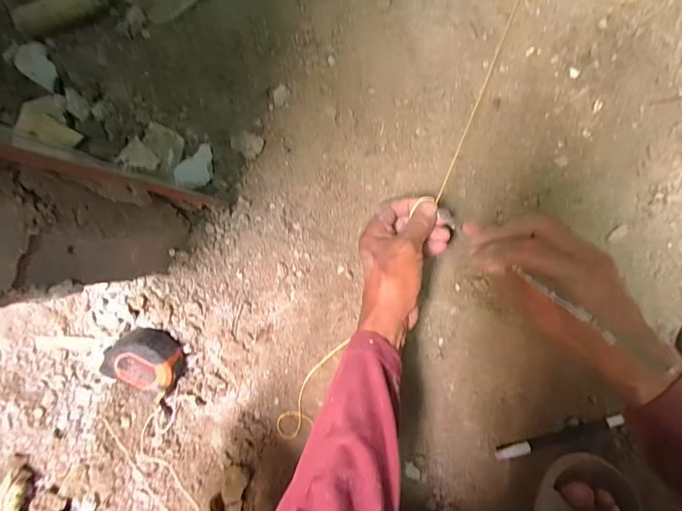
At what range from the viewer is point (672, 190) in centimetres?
43.7

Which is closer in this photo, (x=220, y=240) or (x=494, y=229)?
(x=494, y=229)

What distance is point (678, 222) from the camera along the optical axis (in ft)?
1.428

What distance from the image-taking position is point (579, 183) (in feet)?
1.504

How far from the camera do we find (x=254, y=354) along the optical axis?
50.5 cm

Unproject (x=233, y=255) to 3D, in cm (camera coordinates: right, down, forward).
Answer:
(-13.5, 0.0, 51.6)

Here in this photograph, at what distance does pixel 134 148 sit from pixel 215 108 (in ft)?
0.394

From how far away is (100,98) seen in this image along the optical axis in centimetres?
57.3

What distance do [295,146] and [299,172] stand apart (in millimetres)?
35

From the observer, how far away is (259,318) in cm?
50.5

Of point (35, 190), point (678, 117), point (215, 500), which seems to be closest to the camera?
point (35, 190)

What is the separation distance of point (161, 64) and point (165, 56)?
0.011m

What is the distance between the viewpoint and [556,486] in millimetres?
403

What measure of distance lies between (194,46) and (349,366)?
0.486 metres

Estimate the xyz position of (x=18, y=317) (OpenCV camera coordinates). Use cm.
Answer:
(-46.6, 8.9, 59.9)

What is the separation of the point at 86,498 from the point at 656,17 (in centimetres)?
96.3

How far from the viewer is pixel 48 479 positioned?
2.024ft

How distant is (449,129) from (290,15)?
0.833ft

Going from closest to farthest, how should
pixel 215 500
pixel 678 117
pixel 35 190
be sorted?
pixel 35 190
pixel 678 117
pixel 215 500

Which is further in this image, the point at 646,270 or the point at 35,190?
the point at 646,270

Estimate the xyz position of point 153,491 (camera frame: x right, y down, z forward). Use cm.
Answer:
(-25.4, 32.0, 55.5)

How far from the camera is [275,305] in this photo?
1.652ft
